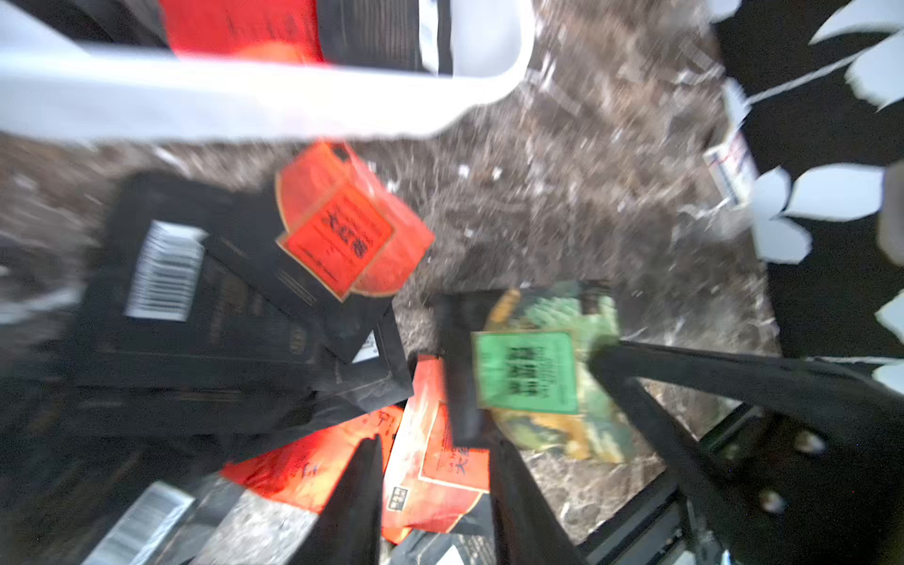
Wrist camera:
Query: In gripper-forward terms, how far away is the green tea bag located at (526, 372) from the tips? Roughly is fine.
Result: 0.05 meters.
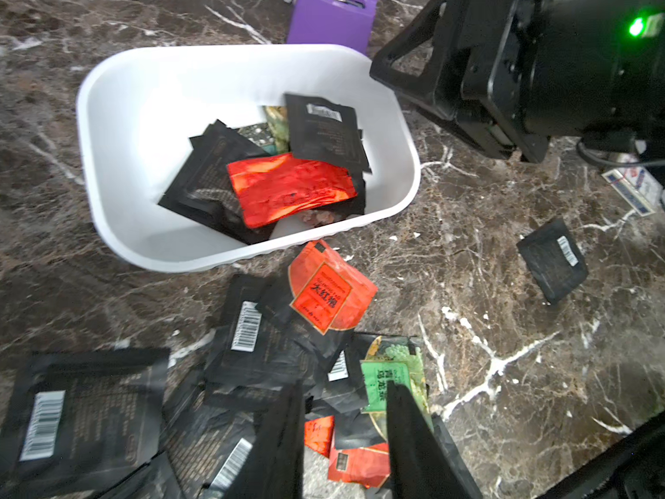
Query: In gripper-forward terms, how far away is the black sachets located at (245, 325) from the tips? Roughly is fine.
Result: 0.11 meters.
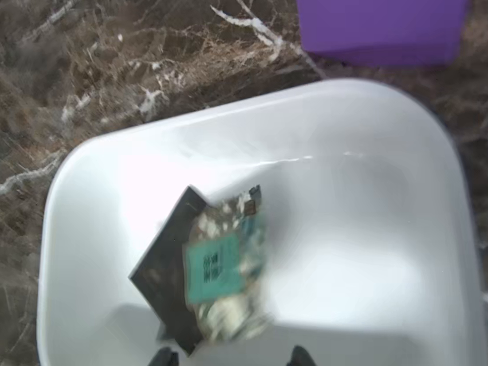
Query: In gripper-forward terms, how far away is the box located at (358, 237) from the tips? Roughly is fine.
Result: 0.08 meters.
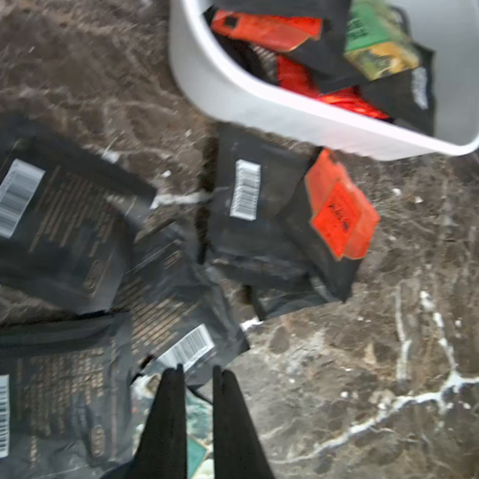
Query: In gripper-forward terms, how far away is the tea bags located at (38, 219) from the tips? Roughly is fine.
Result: 0.08 meters.
